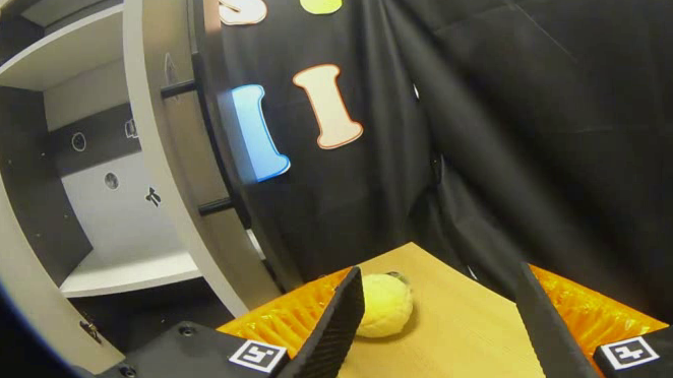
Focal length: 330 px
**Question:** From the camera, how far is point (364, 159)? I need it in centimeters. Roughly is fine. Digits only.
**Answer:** 110

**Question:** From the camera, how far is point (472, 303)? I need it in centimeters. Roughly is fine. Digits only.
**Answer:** 64

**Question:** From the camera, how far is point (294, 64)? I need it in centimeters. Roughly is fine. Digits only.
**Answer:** 100

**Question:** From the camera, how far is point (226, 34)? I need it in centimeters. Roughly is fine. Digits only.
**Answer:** 89

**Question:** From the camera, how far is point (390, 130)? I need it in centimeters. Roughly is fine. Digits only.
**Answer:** 110

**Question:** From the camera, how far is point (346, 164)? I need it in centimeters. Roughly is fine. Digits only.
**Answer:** 107

